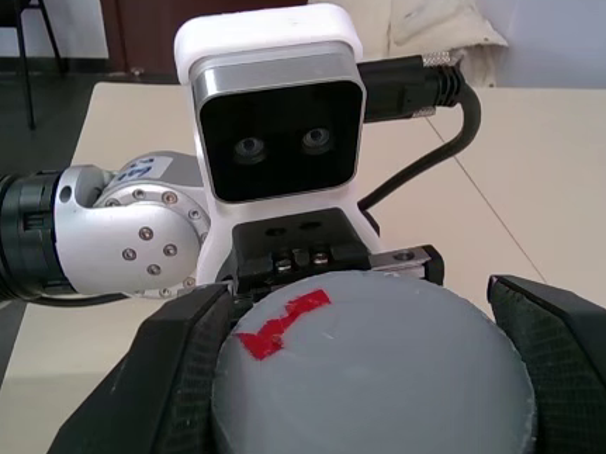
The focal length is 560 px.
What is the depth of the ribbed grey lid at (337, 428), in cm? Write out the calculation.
Actual span: about 4.3 cm
Edges: (215, 428), (534, 428)
Span in pixels = 534 - 215 = 319 px
Distance = focal length * actual span / span in pixels = 560 * 4.3 / 319 = 7.5 cm
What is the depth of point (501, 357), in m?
0.08
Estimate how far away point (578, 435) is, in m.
0.07
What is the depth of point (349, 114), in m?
0.14
